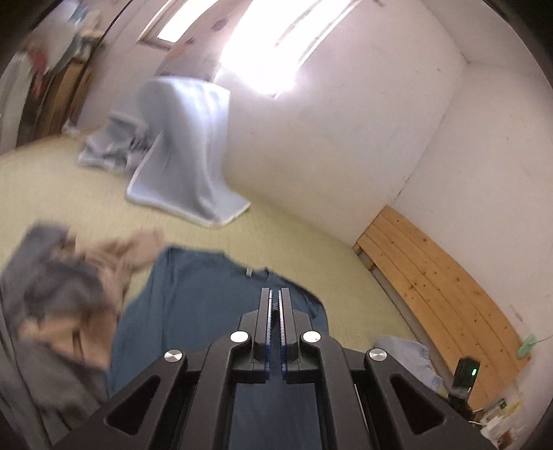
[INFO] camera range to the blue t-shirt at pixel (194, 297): 40.3 cm.
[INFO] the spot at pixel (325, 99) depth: 102.8 cm.
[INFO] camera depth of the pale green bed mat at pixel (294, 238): 107.6 cm.
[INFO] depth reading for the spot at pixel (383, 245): 137.1 cm.
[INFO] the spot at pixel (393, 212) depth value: 139.9 cm.
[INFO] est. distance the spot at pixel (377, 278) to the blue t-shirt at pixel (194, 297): 127.8 cm.
